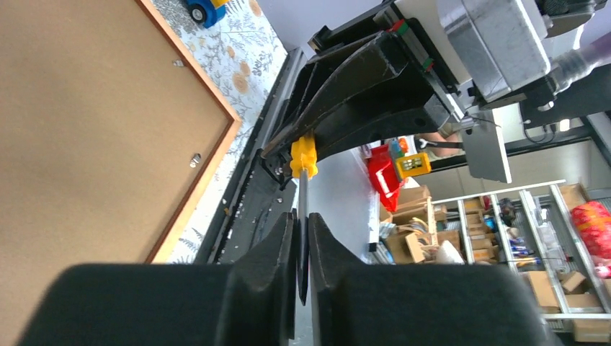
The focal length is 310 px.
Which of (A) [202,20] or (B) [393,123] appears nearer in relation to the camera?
(B) [393,123]

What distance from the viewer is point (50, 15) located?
0.292 meters

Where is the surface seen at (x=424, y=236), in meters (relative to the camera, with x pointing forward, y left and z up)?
(3.803, -1.441, -0.736)

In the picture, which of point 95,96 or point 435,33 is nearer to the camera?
point 435,33

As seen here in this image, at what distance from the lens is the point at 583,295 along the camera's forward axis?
3.334 metres

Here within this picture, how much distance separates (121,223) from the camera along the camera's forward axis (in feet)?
0.993

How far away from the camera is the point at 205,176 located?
40.1 centimetres

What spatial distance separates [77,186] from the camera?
277 mm

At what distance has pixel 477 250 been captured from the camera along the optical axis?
161.17 inches

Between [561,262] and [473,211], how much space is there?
115.9 cm

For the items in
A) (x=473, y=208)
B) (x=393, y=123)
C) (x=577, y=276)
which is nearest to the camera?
(x=393, y=123)

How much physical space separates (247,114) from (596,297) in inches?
173.83

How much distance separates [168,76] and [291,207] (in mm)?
306

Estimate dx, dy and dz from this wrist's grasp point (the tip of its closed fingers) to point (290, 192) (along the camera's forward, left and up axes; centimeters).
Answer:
(44.6, 2.9, -1.3)

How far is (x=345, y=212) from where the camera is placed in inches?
32.59

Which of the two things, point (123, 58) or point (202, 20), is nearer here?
point (123, 58)

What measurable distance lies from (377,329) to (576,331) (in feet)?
15.184

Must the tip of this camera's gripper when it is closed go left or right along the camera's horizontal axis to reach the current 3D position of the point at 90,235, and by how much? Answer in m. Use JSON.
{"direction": "left", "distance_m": 0.194}

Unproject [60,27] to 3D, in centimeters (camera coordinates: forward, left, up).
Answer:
(29.6, 23.9, 14.4)

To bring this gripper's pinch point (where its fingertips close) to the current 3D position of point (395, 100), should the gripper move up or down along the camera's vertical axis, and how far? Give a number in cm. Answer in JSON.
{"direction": "up", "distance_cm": 6.4}

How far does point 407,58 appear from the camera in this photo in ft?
0.525

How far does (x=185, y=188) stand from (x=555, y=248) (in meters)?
4.606

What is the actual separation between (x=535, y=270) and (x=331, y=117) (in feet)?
14.694

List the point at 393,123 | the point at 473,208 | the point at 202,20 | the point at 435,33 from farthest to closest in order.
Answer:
the point at 473,208, the point at 202,20, the point at 393,123, the point at 435,33

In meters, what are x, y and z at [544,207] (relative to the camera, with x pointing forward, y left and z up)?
(4.034, -3.126, -0.407)

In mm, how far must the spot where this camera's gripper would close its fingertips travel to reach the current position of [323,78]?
112

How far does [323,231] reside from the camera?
0.113 metres
